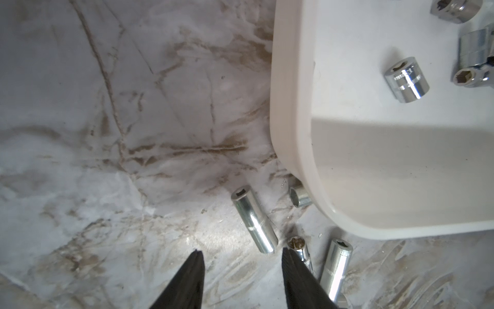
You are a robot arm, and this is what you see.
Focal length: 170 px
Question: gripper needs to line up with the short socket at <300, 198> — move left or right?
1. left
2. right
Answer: 2.

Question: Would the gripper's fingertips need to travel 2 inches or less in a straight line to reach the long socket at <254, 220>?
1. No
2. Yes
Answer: 2.

